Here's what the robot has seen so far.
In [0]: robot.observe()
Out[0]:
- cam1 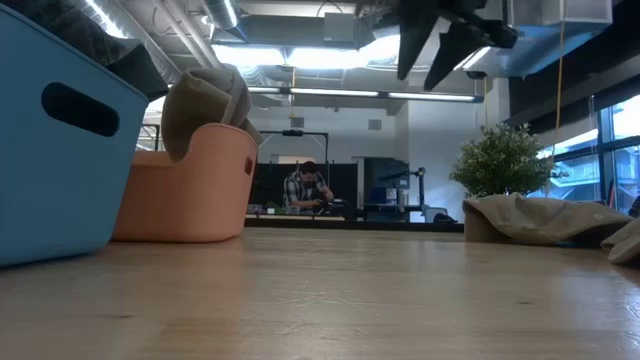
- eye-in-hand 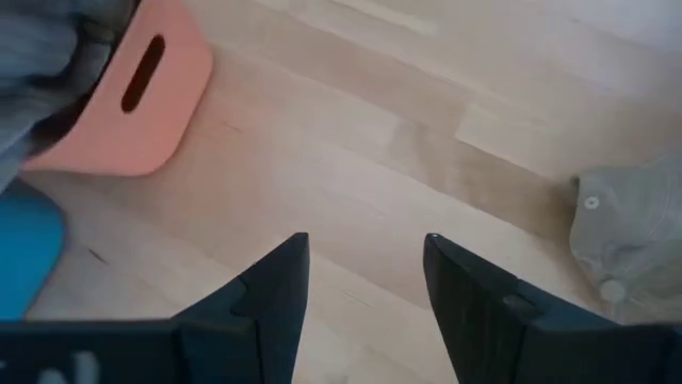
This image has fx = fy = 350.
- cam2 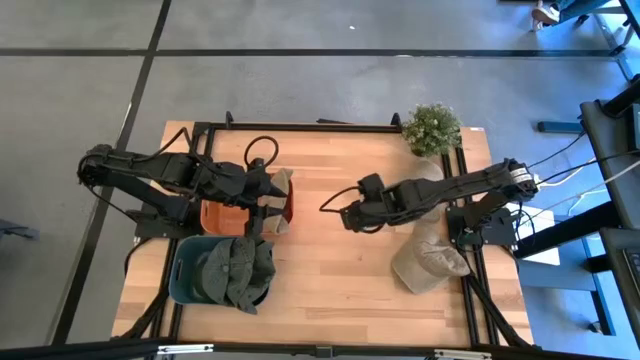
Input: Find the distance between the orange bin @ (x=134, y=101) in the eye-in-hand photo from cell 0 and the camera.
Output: 251 millimeters.
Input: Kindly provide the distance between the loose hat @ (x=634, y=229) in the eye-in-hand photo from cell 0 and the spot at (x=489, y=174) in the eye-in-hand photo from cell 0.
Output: 103 millimeters.
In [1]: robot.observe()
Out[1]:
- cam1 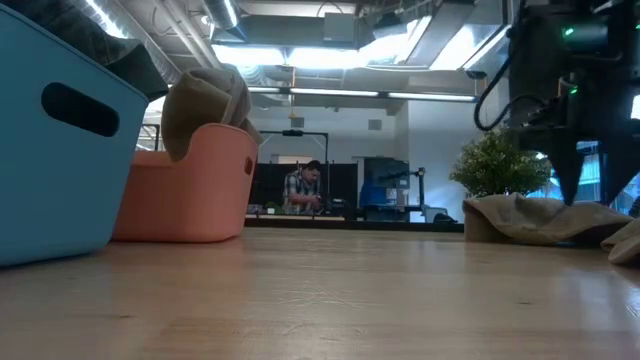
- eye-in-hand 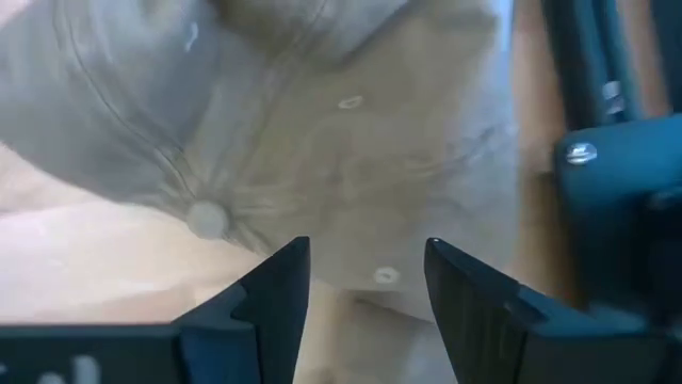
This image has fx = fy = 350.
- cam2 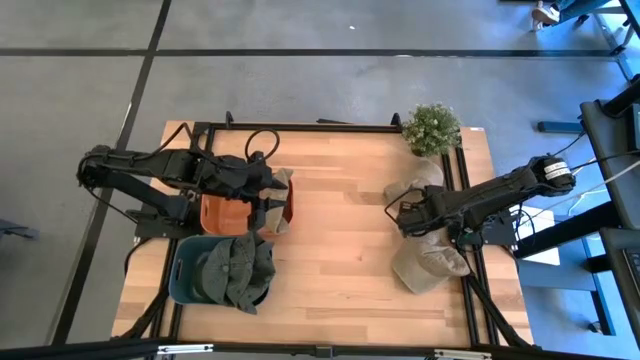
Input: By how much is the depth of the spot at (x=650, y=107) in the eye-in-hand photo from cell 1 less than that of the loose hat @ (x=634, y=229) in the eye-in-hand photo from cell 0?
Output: 60 millimeters.
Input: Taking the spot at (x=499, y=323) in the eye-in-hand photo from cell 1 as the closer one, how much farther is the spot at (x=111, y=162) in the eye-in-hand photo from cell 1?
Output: 53 millimeters.
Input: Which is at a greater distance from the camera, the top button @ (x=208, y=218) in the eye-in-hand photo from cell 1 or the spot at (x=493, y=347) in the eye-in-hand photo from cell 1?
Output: The top button @ (x=208, y=218) in the eye-in-hand photo from cell 1.
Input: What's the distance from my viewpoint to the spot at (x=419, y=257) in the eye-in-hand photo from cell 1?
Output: 128 millimeters.
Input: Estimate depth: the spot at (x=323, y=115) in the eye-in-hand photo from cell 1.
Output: 132 millimeters.
